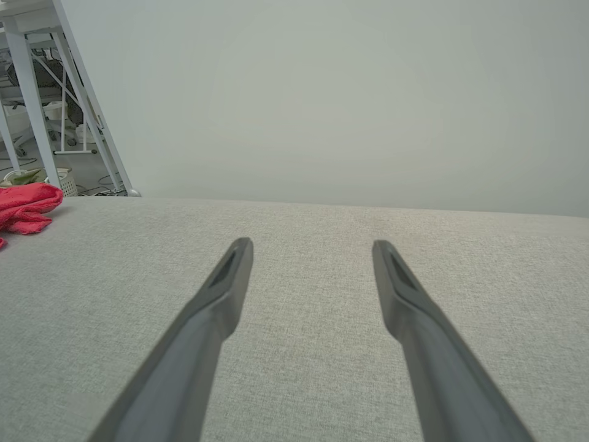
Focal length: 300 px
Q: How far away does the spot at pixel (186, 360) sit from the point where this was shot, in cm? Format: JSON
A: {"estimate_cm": 6.6}
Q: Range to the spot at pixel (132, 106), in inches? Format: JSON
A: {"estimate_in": 29.1}
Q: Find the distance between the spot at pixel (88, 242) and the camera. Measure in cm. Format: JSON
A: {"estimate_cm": 40.8}
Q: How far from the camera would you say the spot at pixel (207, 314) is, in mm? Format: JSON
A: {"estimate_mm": 77}
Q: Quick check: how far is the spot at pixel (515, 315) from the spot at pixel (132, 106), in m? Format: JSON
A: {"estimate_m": 0.846}
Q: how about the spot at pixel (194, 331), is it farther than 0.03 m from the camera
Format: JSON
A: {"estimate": true}
